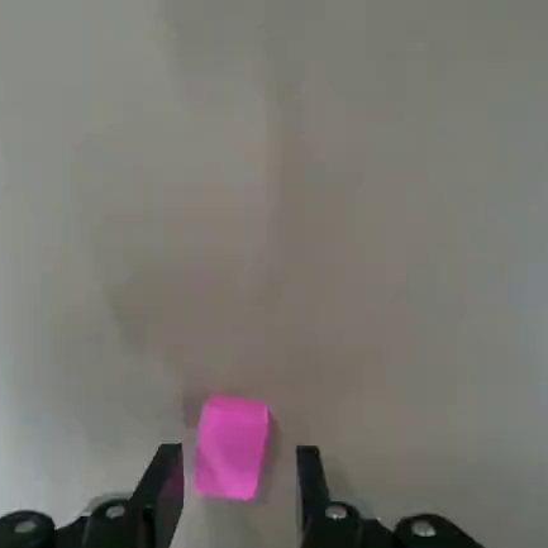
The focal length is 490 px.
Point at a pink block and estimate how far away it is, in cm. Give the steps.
Pixel: (232, 430)
Edge pixels: (223, 496), (237, 398)
Apparent size = sqrt((237 - 223)^2 + (496 - 398)^2) = 99 px
True size: about 3.5 cm
Distance from the camera = focal length * true size / apparent size = 490 * 3.5 / 99 = 17.3 cm
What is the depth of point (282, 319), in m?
0.173
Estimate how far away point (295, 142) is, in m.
0.160
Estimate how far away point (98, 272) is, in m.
0.168
